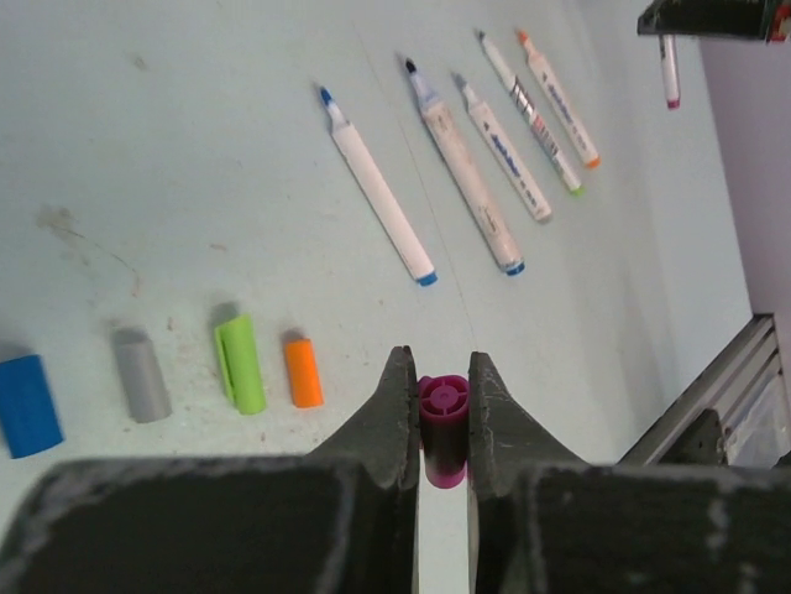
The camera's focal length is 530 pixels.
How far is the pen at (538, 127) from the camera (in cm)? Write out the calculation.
Physical span ≈ 13.0 cm
Edge pixels: (480, 31), (579, 194)
Span in pixels = √((579 − 480)² + (194 − 31)²) = 191 px
Distance = focal length × physical span ÷ span in pixels = 530 × 13.0 ÷ 191 = 36.1 cm
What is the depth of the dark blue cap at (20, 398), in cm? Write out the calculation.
Physical span ≈ 3.1 cm
Edge pixels: (9, 361), (36, 452)
Span in pixels = √((36 − 9)² + (452 − 361)²) = 95 px
Distance = focal length × physical span ÷ span in pixels = 530 × 3.1 ÷ 95 = 17.3 cm
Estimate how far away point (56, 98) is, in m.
0.189
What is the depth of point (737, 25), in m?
0.329
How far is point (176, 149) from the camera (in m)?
0.215
